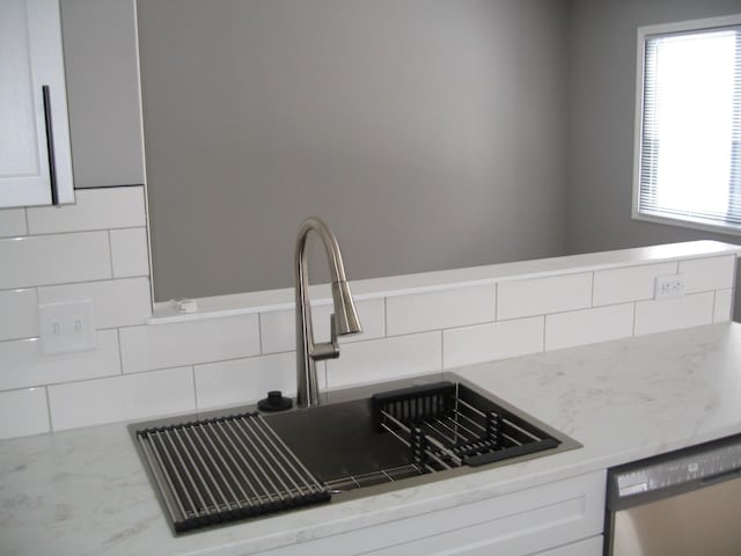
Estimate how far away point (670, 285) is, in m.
2.231
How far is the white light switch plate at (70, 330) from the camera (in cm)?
158.7
